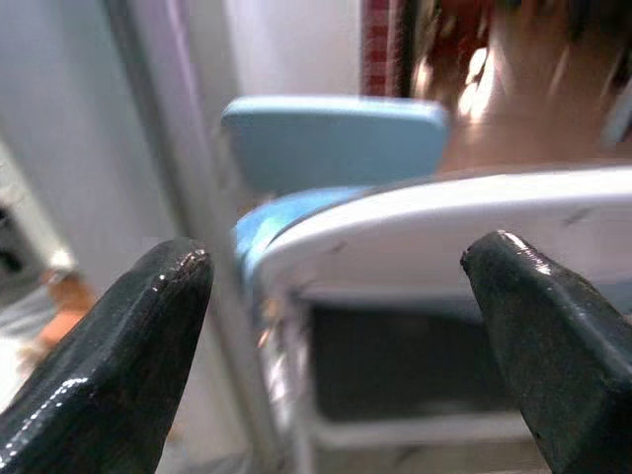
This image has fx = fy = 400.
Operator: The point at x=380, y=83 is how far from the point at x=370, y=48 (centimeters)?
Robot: 8 cm
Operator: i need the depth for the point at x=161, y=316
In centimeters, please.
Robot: 7 cm
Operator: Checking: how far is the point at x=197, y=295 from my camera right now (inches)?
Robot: 3 in
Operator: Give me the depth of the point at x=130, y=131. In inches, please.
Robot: 10 in
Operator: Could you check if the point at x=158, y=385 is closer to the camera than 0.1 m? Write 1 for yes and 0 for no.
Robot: 1
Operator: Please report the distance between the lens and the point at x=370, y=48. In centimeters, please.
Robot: 88 cm
